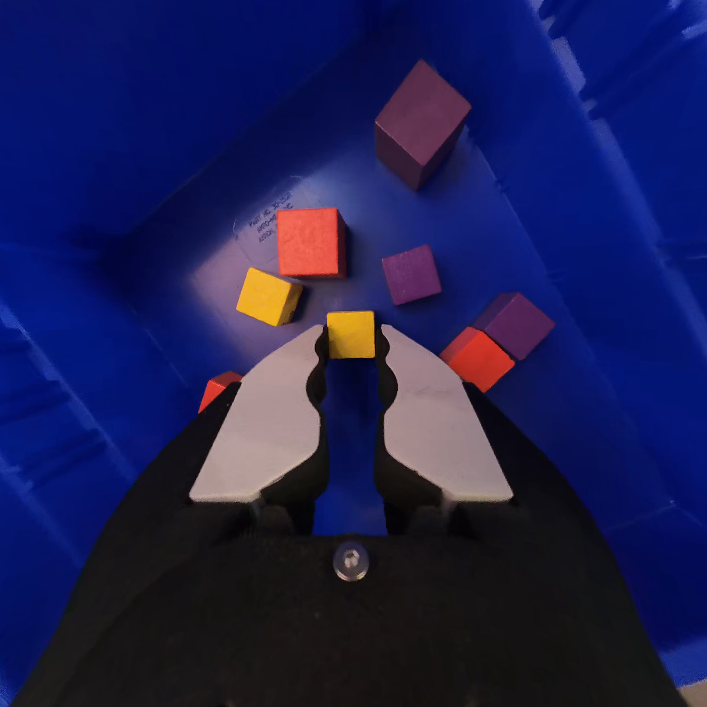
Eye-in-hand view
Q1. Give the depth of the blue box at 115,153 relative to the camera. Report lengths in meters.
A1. Approximately 0.113 m.

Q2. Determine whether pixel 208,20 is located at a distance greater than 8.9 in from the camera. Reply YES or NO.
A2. NO.

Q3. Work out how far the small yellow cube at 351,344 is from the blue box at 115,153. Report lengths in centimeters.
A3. Approximately 11.6 cm.

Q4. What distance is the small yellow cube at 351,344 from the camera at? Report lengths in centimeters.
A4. Approximately 12.8 cm.

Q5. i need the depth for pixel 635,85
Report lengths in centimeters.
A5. Approximately 6.9 cm.

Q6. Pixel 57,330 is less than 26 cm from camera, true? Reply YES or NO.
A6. YES.

